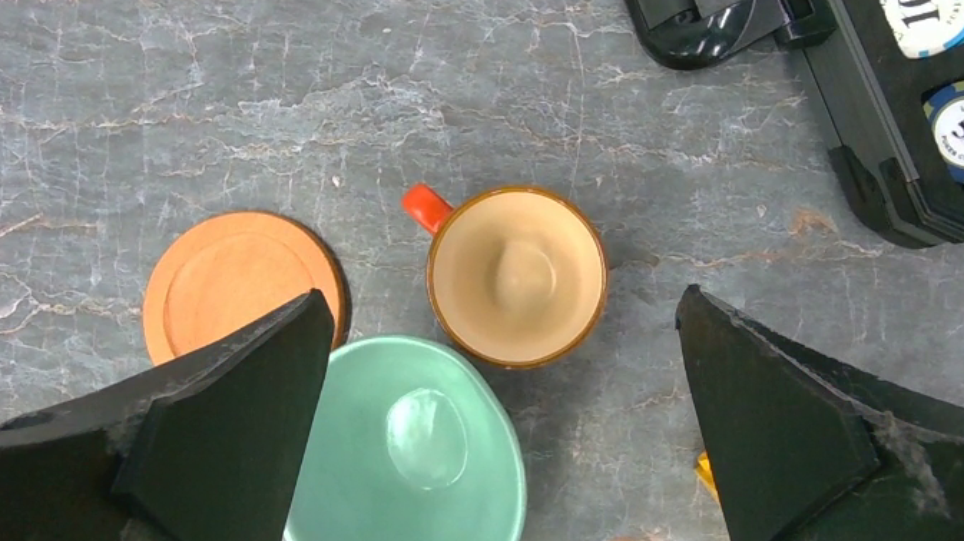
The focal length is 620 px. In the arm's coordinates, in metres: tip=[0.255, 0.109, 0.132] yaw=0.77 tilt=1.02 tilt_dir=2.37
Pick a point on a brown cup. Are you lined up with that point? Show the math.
Brown cup: at (514, 254)
Going straight down, the gripper lands at: (513, 309)
Gap right in the image ≈ 0.000 m
Gap up in the image ≈ 0.021 m
Image right, in the arm's axes = (cos(yaw), sin(yaw)) = (cos(0.77), sin(0.77)) = (0.718, 0.696)
Image up, in the arm's axes = (-sin(yaw), cos(yaw)) = (-0.696, 0.718)
Move = gap right × image right + gap up × image up = 0.000 × (0.718, 0.696) + 0.021 × (-0.696, 0.718) = (-0.015, 0.015) m
New position = tip + move = (0.255, 0.109) + (-0.015, 0.015) = (0.240, 0.124) m
Distance to move = √((-0.015)² + 0.015²) = 0.021 m
Lined up (within 0.02 m)? 0.021 ≥ 0.02, so no
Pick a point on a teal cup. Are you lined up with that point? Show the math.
Teal cup: at (408, 494)
Going straight down, the gripper lands at: (513, 309)
Gap right in the image ≈ -0.045 m
Gap up in the image ≈ -0.076 m
Image right, in the arm's axes = (cos(yaw), sin(yaw)) = (cos(0.77), sin(0.77)) = (0.718, 0.696)
Image up, in the arm's axes = (-sin(yaw), cos(yaw)) = (-0.696, 0.718)
Move = gap right × image right + gap up × image up = -0.045 × (0.718, 0.696) + (-0.076) × (-0.696, 0.718) = (0.021, -0.086) m
New position = tip + move = (0.255, 0.109) + (0.021, -0.086) = (0.276, 0.023) m
Distance to move = √(0.021² + (-0.086)²) = 0.089 m
Lined up (within 0.02 m)? 0.089 ≥ 0.02, so no
